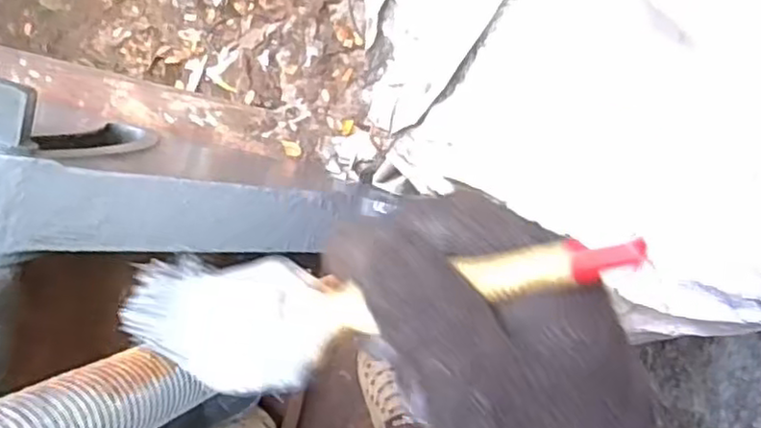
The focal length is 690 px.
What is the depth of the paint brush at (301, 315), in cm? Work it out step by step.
Edge pixels: (134, 280), (647, 257)
Actual size across the view ≈ 17.8 cm
Apparent size = sqrt((647 - 134)^2 + (280 - 257)^2) = 514 px
Depth = focal length * actual size / apparent size = 690 * 17.8 / 514 = 23.9 cm
